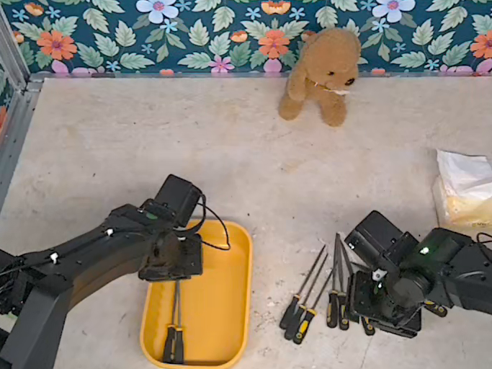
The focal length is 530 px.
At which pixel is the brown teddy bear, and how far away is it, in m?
(325, 72), 1.018 m
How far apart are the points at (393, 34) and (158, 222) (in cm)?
75.0
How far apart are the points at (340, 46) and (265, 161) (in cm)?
27.8
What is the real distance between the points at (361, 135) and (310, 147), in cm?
11.8
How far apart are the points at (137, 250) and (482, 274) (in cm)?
38.7
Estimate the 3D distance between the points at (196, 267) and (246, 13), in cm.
56.7
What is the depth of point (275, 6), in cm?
113.2
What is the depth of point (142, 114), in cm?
116.1
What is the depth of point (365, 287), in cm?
77.0
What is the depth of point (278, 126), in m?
1.141
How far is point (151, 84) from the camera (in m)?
1.221
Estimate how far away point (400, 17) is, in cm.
114.9
